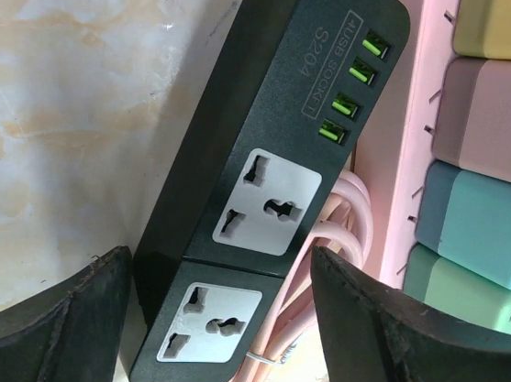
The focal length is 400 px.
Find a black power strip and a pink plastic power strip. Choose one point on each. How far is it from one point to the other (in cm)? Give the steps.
Black power strip: at (316, 38), depth ~ 11.8 cm
Pink plastic power strip: at (392, 163), depth ~ 16.5 cm
Offset in the image plane ~ 5.4 cm
Depth offset = 16.5 - 11.8 = 4.7 cm
Distance = sqrt(offset in the image plane**2 + depth offset**2) = sqrt(5.4**2 + 4.7**2) = 7.2 cm
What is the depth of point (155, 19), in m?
0.124
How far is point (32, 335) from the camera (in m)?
0.069
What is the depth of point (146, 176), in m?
0.144
